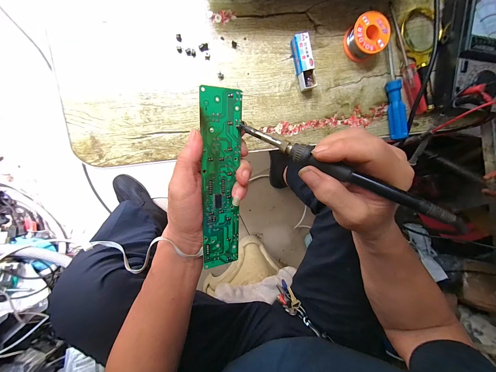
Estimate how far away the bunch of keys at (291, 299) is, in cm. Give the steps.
Edge pixels: (278, 284), (301, 317)
Actual size ≈ 9.3 cm
Apparent size = √((301 - 278)² + (317 - 284)²) = 40 px
Focal length ≈ 210 px
Depth = focal length · actual size / apparent size = 210 · 9.3 / 40 = 48.8 cm
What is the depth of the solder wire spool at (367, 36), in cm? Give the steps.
Edge pixels: (384, 15), (349, 59)
Actual size ≈ 8.2 cm
Apparent size = √((384 - 349)² + (59 - 15)²) = 56 px
Depth = focal length · actual size / apparent size = 210 · 8.2 / 56 = 30.7 cm
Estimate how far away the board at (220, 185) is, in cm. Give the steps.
Edge pixels: (220, 86), (220, 265)
Actual size ≈ 20.6 cm
Apparent size = 265 - 86 = 179 px
Depth = focal length · actual size / apparent size = 210 · 20.6 / 179 = 24.2 cm
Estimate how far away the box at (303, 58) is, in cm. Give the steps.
Edge pixels: (298, 33), (309, 90)
Actual size ≈ 8.5 cm
Apparent size = √((309 - 298)² + (90 - 33)²) = 58 px
Depth = focal length · actual size / apparent size = 210 · 8.5 / 58 = 30.8 cm
